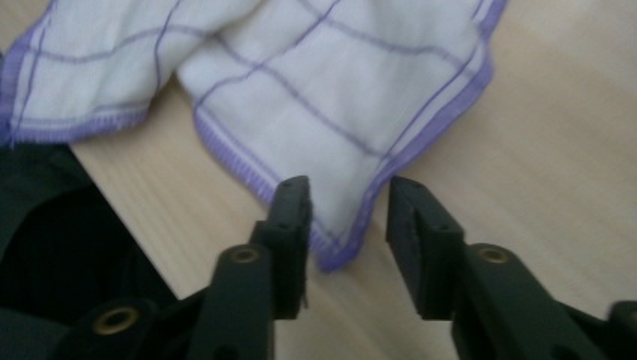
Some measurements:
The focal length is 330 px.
Query: Could you estimate how far point (x=511, y=152) is from the camera (mm)?
Result: It's 154 millimeters away.
Query: Which is the far one, point (x=263, y=41) or point (x=41, y=225)?
Result: The farther one is point (x=41, y=225).
Query: How far is point (x=326, y=20) from me, looking through this camera (mm)?
Result: 177 millimeters or so.
Query: Looking at this photo, what's the depth of point (x=442, y=168) (mm)?
Result: 156 millimeters from the camera.
Query: Tell me if point (x=281, y=276) is nearer to the camera than 200 millimeters.
Result: Yes.
Query: Where along the depth axis is point (x=81, y=74), counting from the camera (mm)?
Result: Its depth is about 187 millimeters.
